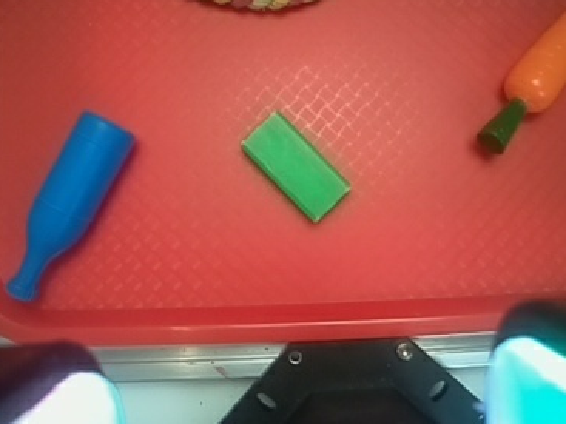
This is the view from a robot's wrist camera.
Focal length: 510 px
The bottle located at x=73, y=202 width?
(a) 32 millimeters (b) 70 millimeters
(a)
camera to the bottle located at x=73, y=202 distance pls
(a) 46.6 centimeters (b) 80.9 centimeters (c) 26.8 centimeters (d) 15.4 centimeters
(c)
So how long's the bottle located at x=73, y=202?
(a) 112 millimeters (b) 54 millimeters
(a)
